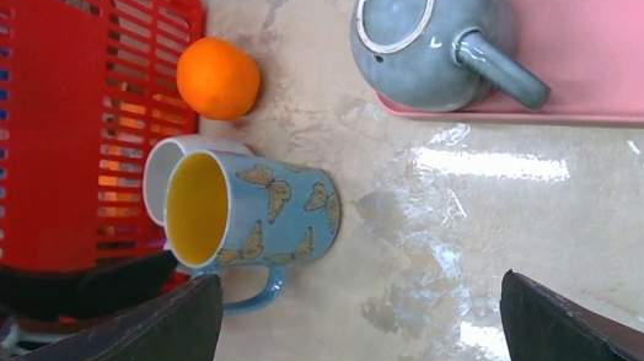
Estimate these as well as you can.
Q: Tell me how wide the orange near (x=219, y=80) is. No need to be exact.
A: 8 cm or so.
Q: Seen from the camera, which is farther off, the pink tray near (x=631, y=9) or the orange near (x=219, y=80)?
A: That would be the orange.
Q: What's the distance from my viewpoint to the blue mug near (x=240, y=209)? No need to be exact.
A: The depth is 32 cm.
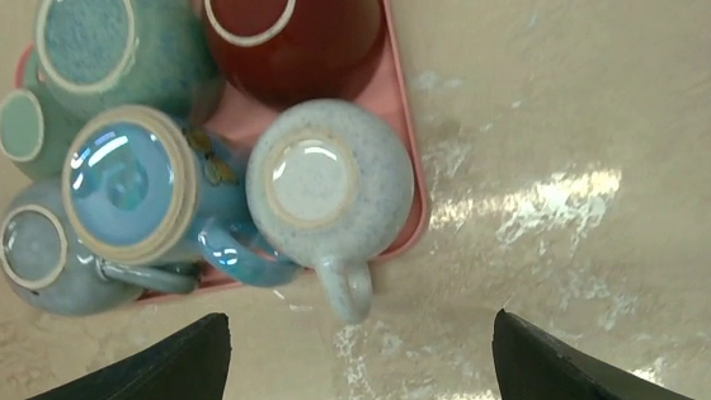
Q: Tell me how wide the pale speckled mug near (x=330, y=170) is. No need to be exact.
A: 9 cm or so.
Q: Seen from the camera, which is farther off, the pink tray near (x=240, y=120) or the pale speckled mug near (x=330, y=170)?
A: That would be the pink tray.
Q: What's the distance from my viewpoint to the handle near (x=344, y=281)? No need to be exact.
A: The depth is 28 cm.
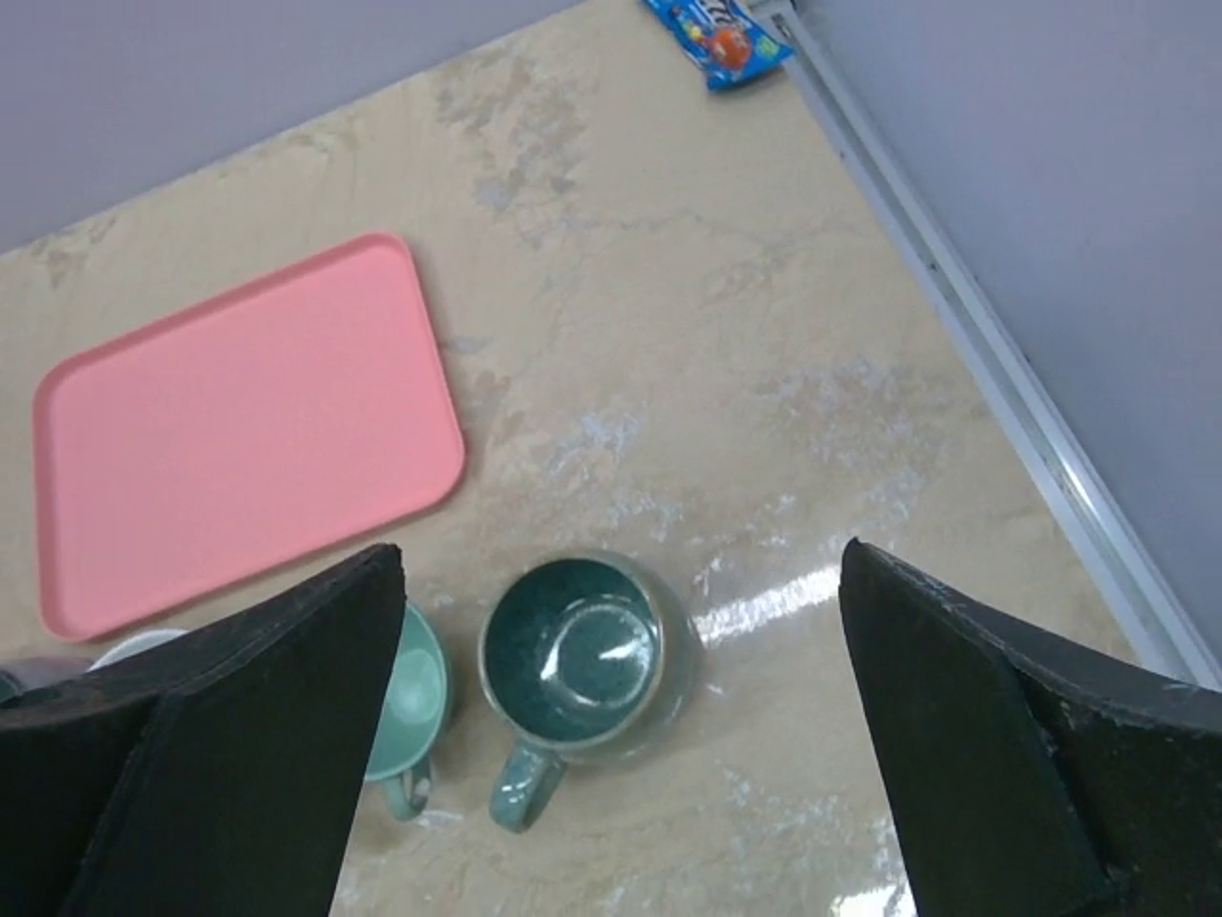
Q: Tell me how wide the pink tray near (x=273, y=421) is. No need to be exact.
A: 31 cm or so.
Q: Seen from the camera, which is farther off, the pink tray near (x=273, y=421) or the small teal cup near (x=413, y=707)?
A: That would be the pink tray.
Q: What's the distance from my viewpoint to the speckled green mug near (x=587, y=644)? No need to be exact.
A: The depth is 41 cm.
